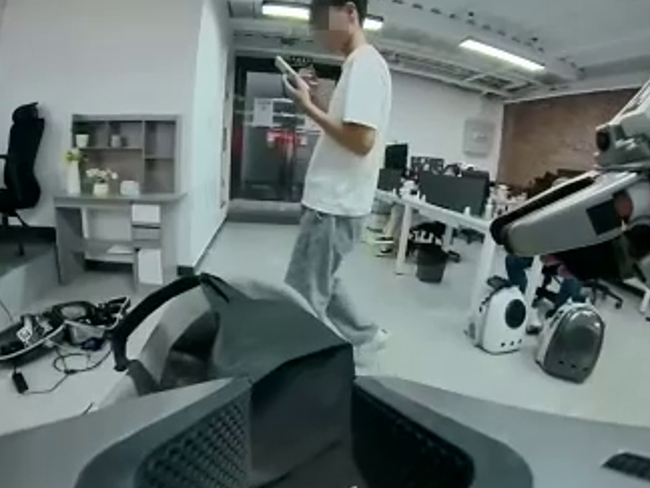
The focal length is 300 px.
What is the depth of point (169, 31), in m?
2.00
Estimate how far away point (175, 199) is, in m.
2.09
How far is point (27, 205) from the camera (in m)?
1.89
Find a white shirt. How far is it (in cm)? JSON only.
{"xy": [342, 177], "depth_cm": 101.1}
